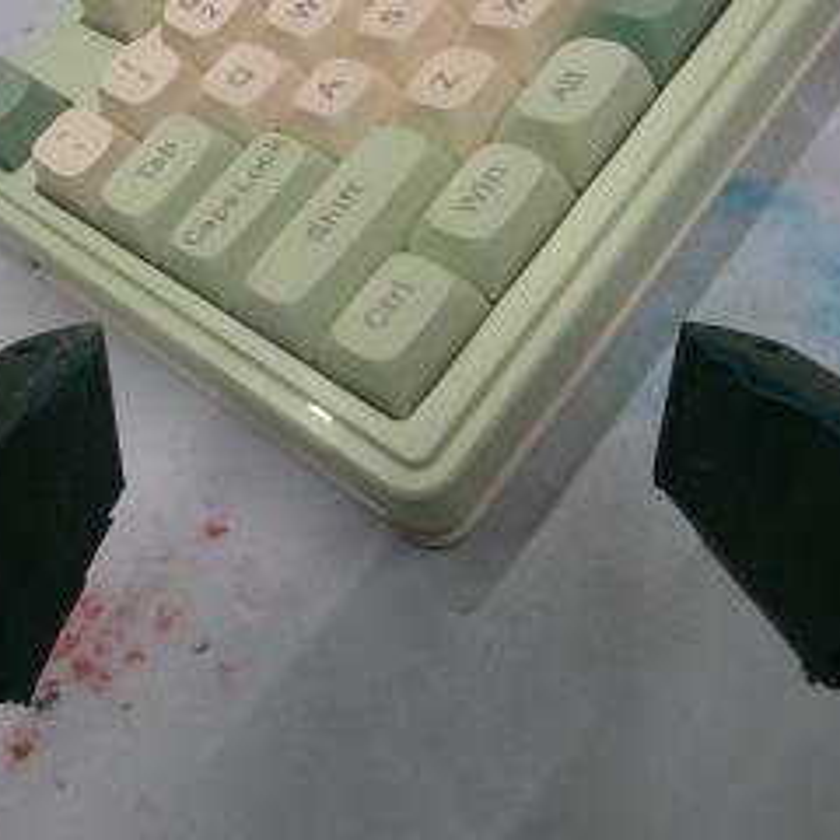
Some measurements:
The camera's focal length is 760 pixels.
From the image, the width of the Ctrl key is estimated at 22 millimeters.
